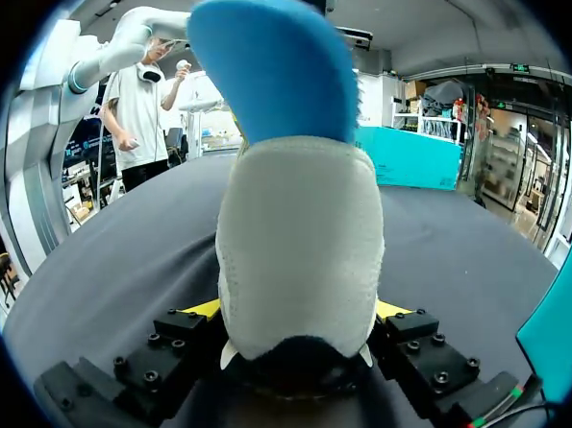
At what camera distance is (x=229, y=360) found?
2.36 inches

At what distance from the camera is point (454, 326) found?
0.10 m

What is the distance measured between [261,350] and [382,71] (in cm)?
565.5

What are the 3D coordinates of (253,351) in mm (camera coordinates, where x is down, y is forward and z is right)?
(49, 59, -12)

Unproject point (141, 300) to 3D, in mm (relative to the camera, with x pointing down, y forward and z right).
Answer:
(74, 133, -130)

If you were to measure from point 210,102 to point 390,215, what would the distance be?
6.390 ft

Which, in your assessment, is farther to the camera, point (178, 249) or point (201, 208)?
point (201, 208)

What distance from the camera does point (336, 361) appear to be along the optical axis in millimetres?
55

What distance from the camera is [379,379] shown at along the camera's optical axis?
79 mm

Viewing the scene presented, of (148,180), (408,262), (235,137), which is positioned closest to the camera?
(408,262)

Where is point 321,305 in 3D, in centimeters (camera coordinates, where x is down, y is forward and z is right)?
(2.8, 5.6, 1.1)

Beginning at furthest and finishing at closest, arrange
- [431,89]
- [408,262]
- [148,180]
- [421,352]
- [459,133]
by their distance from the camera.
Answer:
[431,89], [459,133], [148,180], [408,262], [421,352]

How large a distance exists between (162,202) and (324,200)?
0.39 m

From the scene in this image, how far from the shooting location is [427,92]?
242.1 cm

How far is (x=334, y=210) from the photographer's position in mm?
57

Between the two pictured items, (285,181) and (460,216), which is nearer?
(285,181)

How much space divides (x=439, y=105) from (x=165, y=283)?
12.984ft

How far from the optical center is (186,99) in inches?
64.55

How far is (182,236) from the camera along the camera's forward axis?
23.4cm

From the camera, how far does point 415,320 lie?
0.06 metres

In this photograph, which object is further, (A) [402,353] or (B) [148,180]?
(B) [148,180]

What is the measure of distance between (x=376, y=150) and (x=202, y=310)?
44.5cm

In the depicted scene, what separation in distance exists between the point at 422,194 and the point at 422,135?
14.7 cm
